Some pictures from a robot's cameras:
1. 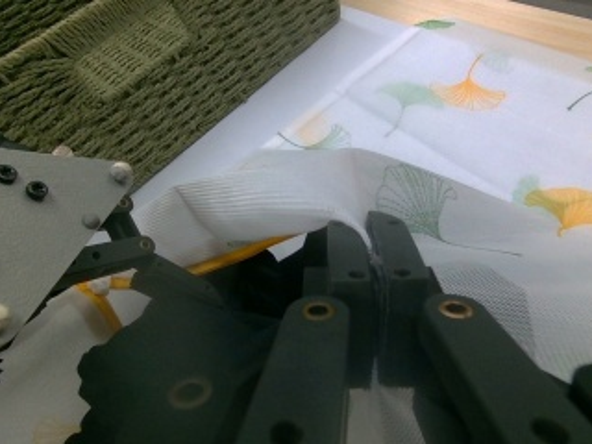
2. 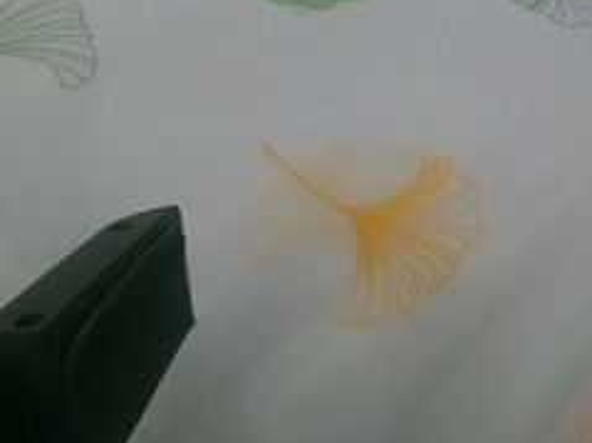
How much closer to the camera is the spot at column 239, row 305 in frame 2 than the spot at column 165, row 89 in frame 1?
0.170 m
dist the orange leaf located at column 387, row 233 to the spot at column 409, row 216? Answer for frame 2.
0.008 m
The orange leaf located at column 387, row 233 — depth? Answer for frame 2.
0.147 m
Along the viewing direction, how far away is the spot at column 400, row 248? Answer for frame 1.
0.090 m
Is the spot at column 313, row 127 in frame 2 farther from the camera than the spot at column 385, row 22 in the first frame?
Nope
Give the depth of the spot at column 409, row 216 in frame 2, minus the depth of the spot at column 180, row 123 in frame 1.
-0.180 m
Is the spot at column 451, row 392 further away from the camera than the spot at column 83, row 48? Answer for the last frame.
Nope
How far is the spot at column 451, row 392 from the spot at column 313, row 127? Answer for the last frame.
0.082 m
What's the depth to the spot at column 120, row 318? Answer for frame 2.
0.075 m
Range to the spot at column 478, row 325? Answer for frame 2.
0.139 m
